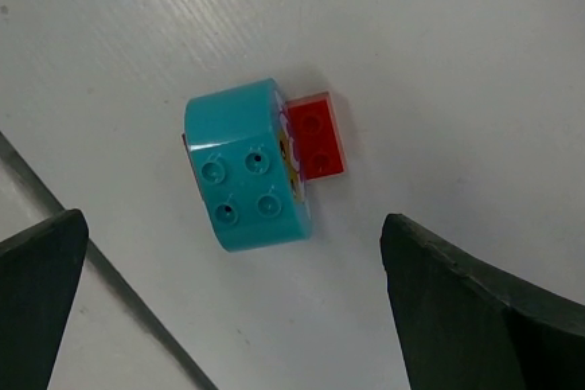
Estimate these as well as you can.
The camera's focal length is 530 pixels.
> How far must you still advance to be level with the cyan lego?
roughly 40mm
> How far to the left or right of where the gripper is pointing is the cyan lego?
right by 2mm
